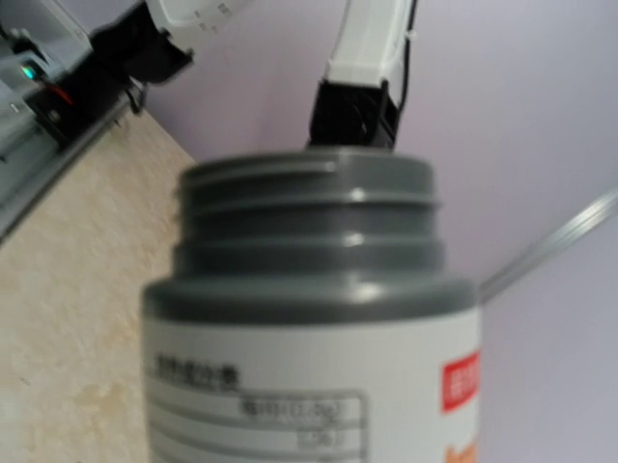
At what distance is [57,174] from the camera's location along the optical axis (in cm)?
44.0

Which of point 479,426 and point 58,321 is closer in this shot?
point 58,321

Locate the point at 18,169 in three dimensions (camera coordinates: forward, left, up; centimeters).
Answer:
(39.3, 25.0, 5.5)

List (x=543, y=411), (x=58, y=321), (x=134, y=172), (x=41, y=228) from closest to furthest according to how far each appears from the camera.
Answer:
(x=58, y=321) → (x=41, y=228) → (x=134, y=172) → (x=543, y=411)

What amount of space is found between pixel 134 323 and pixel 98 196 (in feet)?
0.49

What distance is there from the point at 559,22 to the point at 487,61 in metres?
0.15

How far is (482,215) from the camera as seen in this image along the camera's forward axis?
0.93m

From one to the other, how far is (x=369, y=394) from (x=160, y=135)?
0.71m

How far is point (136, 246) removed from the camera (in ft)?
1.60

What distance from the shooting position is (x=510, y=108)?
32.54 inches

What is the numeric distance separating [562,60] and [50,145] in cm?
81.5

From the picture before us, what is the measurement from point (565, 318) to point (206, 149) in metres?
0.71

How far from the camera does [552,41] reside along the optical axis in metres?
0.77

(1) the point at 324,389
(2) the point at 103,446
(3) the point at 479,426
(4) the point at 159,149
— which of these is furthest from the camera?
(3) the point at 479,426

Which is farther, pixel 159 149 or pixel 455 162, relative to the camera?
pixel 455 162

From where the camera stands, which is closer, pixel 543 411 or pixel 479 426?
pixel 543 411

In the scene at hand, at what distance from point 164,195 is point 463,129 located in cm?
52.9

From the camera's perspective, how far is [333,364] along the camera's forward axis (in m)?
0.07

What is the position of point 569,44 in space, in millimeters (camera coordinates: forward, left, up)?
(774, -467, 330)

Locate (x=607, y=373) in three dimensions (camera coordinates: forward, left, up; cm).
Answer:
(70.4, -49.1, -22.9)

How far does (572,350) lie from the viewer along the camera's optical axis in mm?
779

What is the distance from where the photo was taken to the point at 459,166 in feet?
2.87

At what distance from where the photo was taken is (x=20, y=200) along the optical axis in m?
0.38
